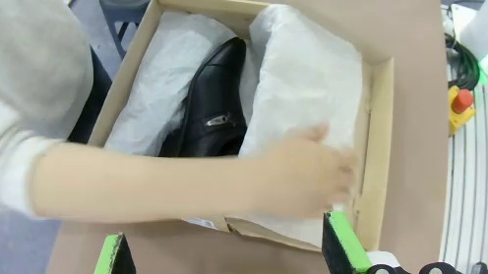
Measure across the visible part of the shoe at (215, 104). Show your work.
Actual size ≈ 8.6 cm
Edges: (188, 92), (243, 116)
Size in pixels = √((243 - 188)² + (116 - 92)²) = 60 px
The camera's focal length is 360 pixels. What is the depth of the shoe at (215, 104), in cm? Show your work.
Depth = focal length × actual size / size in pixels = 360 × 8.6 / 60 = 51.6 cm
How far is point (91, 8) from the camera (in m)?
1.988
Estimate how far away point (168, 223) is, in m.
0.525
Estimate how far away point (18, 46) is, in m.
0.464
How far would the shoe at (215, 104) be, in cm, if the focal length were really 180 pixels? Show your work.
Depth = focal length × actual size / size in pixels = 180 × 8.6 / 60 = 25.8 cm
